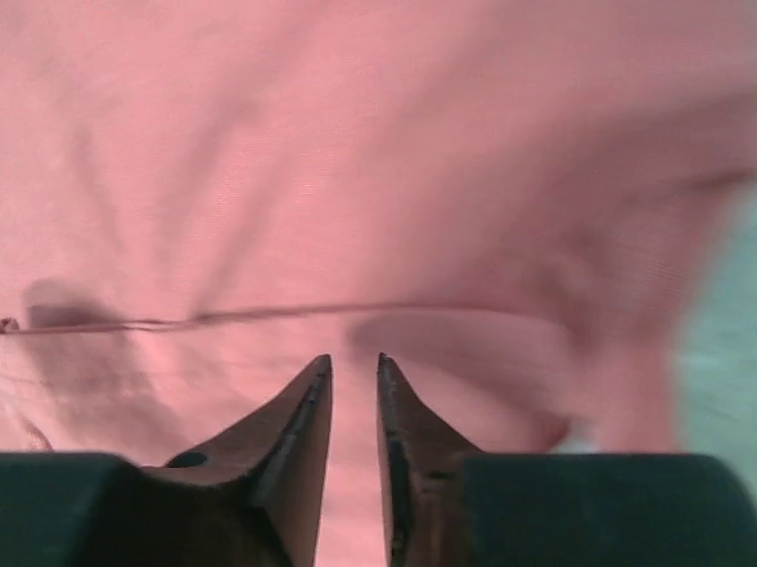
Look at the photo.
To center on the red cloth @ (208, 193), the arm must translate left.
